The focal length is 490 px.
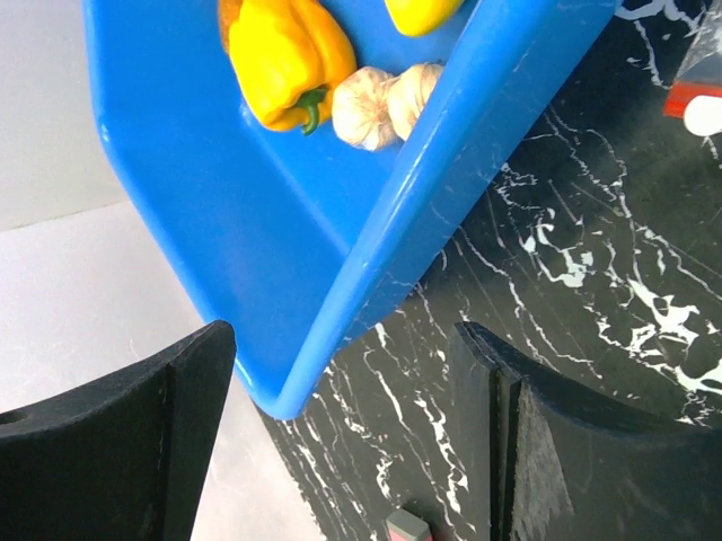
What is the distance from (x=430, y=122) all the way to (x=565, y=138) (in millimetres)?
129

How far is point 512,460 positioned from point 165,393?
63 mm

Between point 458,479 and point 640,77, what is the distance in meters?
0.32

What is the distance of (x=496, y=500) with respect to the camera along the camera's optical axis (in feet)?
0.28

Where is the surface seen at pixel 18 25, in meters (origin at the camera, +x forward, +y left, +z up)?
(0.422, 0.294, 0.211)

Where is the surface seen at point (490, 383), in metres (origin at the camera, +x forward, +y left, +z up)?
(0.094, -0.025, -0.022)

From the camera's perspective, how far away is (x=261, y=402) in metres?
0.33

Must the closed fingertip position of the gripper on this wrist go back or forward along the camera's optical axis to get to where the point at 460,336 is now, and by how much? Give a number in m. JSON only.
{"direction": "back", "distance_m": 0.025}

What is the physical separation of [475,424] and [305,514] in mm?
691

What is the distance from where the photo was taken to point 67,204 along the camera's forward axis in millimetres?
706

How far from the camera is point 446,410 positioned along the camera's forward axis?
385 millimetres

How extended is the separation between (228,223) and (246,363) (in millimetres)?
123

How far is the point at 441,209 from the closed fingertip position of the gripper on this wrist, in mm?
115

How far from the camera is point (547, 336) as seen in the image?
0.29 m

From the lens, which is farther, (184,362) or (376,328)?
(376,328)

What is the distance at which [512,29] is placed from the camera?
0.391 feet

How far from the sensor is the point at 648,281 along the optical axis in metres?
0.23

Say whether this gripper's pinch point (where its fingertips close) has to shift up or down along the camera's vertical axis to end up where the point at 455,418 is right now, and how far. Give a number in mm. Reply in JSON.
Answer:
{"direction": "down", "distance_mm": 18}

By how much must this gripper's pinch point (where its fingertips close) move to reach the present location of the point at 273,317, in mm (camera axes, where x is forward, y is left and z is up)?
(209, 57, -16)

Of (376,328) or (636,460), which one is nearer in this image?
(636,460)

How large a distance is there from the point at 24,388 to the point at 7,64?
40.1 cm

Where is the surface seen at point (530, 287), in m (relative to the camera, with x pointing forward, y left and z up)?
(0.287, -0.100, -0.010)

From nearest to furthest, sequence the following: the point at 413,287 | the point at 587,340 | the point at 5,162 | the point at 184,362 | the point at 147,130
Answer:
the point at 184,362 → the point at 587,340 → the point at 413,287 → the point at 147,130 → the point at 5,162

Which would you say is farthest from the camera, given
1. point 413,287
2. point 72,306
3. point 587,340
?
point 72,306

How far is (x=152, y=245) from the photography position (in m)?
0.78

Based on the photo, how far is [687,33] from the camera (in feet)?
0.63
